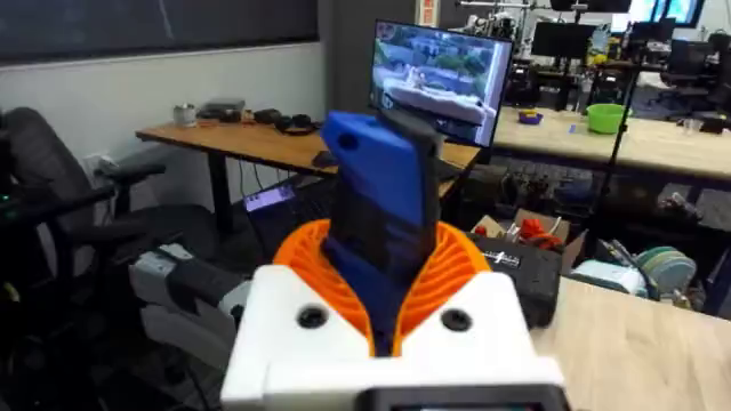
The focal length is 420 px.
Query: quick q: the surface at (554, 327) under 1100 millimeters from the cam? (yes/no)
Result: yes
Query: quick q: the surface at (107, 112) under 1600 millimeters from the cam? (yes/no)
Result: no
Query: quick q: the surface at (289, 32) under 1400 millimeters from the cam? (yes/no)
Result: no
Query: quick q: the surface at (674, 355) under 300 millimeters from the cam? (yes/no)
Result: no
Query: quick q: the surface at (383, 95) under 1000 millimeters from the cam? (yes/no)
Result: no
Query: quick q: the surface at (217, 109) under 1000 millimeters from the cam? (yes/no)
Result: no
